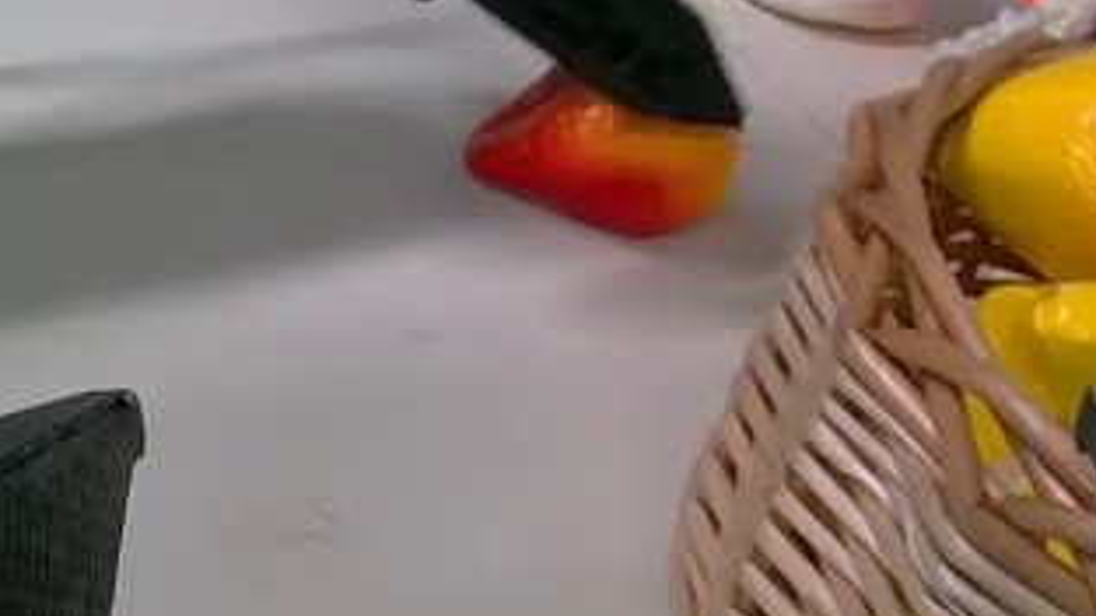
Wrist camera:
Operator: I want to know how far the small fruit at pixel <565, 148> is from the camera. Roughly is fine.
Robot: 35 cm
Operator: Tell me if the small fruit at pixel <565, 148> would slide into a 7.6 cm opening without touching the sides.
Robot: yes
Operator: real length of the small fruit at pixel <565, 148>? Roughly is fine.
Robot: 6 cm
